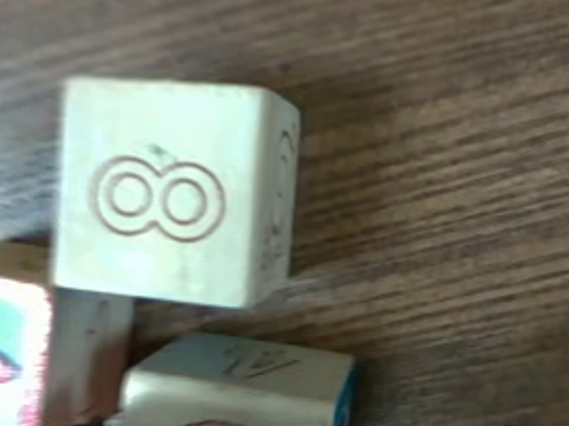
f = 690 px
Input: Find out if the point at (484, 365) is farther than 30 cm from the camera
(Y/N)
Output: N.
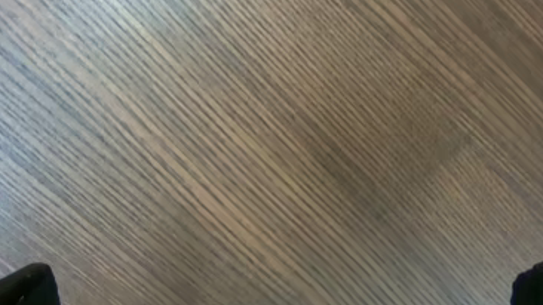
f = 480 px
Input: Find out if the point at (132, 212) is farther than 40 cm from the camera
(Y/N)
Output: N.
